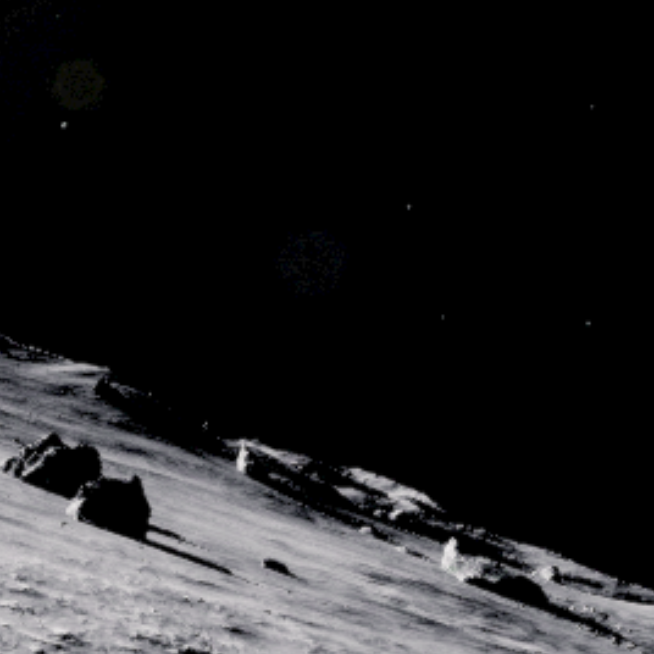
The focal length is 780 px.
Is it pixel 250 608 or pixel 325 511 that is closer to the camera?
pixel 250 608

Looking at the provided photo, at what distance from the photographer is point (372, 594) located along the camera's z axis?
2107 cm

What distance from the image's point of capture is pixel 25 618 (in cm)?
377

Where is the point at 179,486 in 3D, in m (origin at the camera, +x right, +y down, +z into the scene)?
(-8.08, 7.98, 42.28)

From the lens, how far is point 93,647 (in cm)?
372

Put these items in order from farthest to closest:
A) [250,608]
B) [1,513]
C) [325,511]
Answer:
[325,511]
[1,513]
[250,608]

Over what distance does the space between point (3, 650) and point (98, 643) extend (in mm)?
774

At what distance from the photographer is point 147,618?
494 centimetres

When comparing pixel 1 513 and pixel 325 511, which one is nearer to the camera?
pixel 1 513

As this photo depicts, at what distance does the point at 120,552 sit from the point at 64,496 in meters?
9.02

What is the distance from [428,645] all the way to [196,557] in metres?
3.44

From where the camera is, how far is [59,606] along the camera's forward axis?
14.2 ft

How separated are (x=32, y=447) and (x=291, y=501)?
213 ft

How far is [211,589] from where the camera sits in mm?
7848

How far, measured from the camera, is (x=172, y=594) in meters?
6.36

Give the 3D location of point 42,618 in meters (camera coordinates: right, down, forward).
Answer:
(-1.40, 1.36, 3.90)

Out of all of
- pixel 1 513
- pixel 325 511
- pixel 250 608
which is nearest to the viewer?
pixel 250 608

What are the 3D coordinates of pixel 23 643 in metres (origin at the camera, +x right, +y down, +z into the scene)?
(-1.27, 1.26, 3.34)

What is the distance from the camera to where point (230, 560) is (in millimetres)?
14749

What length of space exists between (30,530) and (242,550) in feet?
44.2

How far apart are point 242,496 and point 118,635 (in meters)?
63.7

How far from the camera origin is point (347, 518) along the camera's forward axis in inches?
3332
